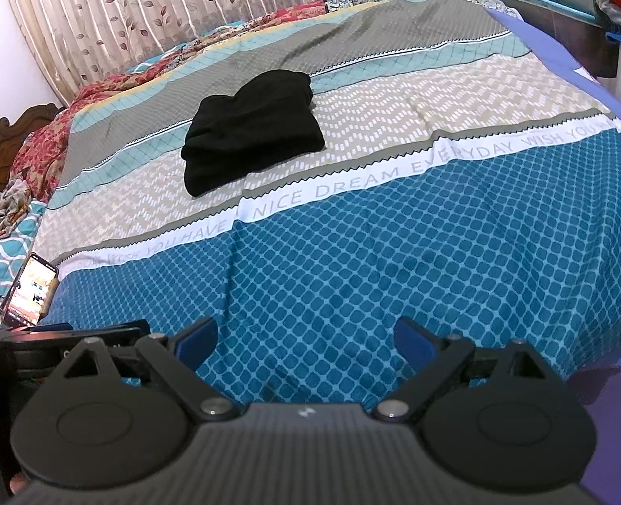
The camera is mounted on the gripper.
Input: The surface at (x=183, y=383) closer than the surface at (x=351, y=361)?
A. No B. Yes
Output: B
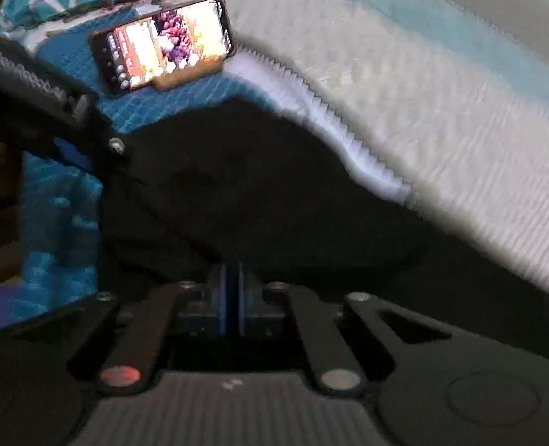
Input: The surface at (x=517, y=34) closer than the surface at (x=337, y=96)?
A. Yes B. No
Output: B
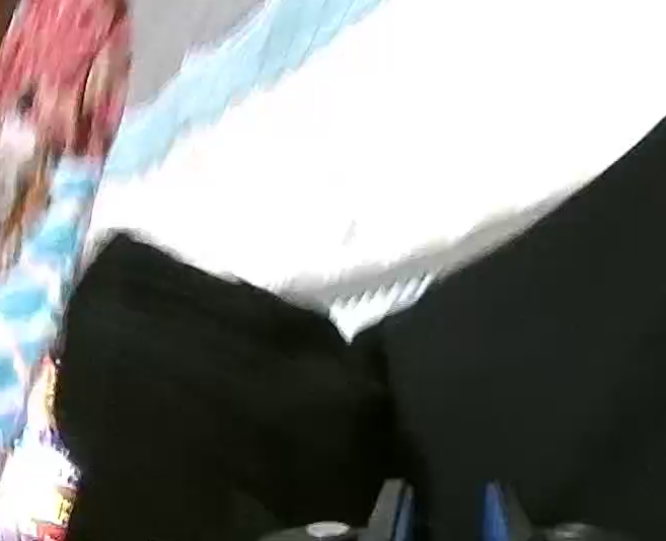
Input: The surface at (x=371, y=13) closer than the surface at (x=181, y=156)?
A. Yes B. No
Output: A
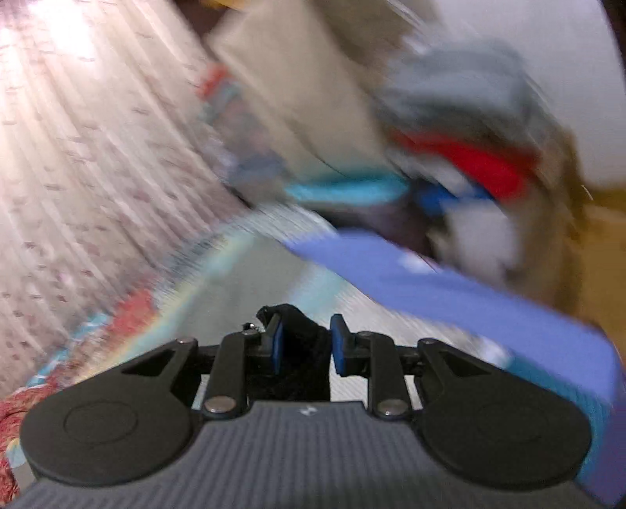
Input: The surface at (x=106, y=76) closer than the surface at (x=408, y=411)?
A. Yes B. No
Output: B
